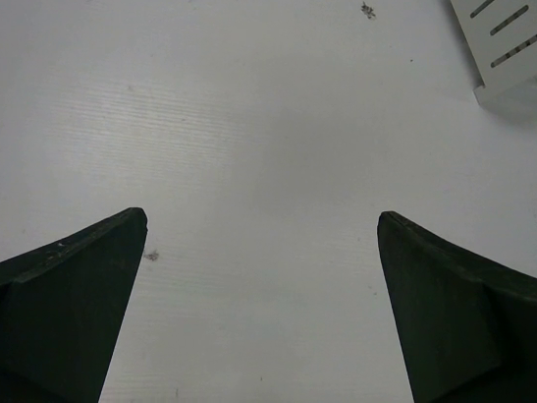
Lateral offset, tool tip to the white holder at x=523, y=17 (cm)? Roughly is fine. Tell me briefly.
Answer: About 25 centimeters to the right.
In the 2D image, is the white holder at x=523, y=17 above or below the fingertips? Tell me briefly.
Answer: In the 2D image, the white holder at x=523, y=17 is above the fingertips.
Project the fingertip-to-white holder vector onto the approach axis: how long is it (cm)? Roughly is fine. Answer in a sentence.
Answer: The white holder is 28 centimeters ahead.
